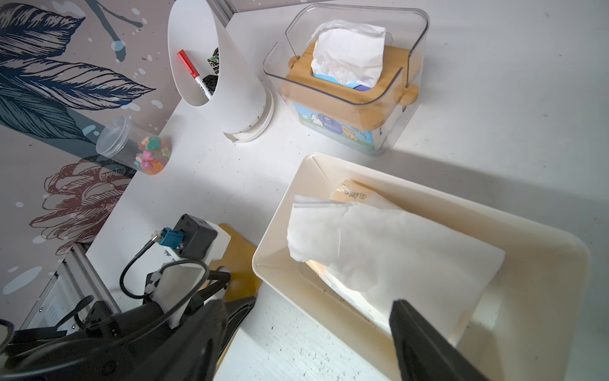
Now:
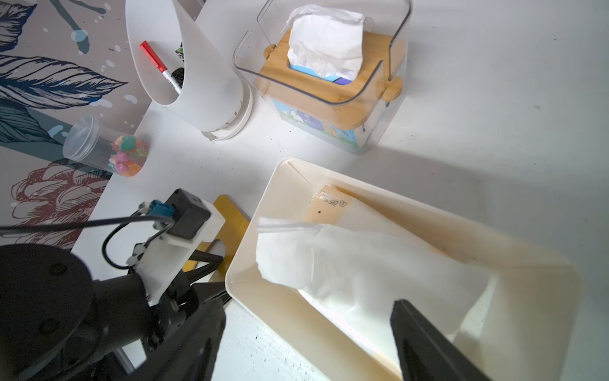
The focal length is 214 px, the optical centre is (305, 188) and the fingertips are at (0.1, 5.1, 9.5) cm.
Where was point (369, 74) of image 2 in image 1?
[388, 81]
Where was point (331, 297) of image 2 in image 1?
[355, 275]
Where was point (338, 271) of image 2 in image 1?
[362, 250]
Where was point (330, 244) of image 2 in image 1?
[356, 224]
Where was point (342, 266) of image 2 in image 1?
[366, 246]
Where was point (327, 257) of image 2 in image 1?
[352, 237]
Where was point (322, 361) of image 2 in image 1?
[344, 336]
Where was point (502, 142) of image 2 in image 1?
[511, 146]
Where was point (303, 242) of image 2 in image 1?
[331, 221]
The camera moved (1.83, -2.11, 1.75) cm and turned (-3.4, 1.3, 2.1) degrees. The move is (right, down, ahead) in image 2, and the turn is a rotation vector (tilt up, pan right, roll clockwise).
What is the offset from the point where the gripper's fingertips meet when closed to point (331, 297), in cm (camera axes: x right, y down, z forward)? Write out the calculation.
In image 1: (355, 275)
Lens distortion: small
Without the rotation = (355, 275) rotated by (3.4, -1.3, -2.1) degrees = (352, 258)
Disparity in y = 258 - 297 = -39 px
Pixels from centre = 258 - 188 = 70 px
Depth = (focal length × move down - pixels from centre × move ahead) / disparity = (214 × (-2.11) - 70 × 1.75) / (-39) = (-451.54 - 122.5) / (-39) = -574.04 / (-39) = 14.7 cm
Right of the camera ≈ 1.8 cm
Down from the camera ≈ 7.0 cm
Offset = (right, down, depth) - fingertips = (1.8, 7.0, 14.7) - (0.1, 5.1, 9.5) = (1.7, 1.9, 5.2) cm
Between the fingers? no
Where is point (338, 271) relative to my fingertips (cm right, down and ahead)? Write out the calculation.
In image 1: (362, 250)
Lens distortion: small
Without the rotation = (362, 250) rotated by (3.4, -1.3, -2.1) degrees = (358, 234)
Disparity in y = 234 - 271 = -37 px
Pixels from centre = 234 - 188 = 46 px
Depth = (focal length × move down - pixels from centre × move ahead) / disparity = (214 × (-2.11) - 46 × 1.75) / (-37) = (-451.54 - 80.5) / (-37) = -532.04 / (-37) = 14.4 cm
Right of the camera ≈ 2.2 cm
Down from the camera ≈ 5.2 cm
Offset = (right, down, depth) - fingertips = (2.2, 5.2, 14.4) - (0.1, 5.1, 9.5) = (2.1, 0.1, 4.9) cm
Between the fingers? no
